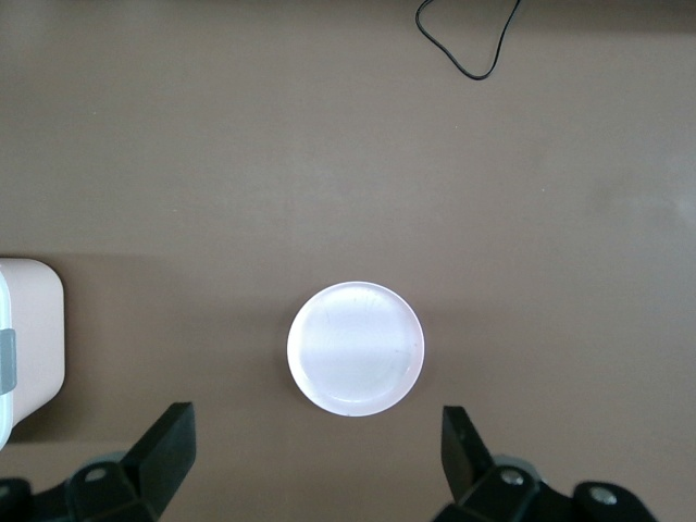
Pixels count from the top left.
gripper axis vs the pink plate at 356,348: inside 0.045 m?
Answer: No
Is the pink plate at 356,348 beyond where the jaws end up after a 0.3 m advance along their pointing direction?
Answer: Yes
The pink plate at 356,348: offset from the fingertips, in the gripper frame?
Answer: Right: 0.022 m; down: 0.107 m; forward: 0.411 m
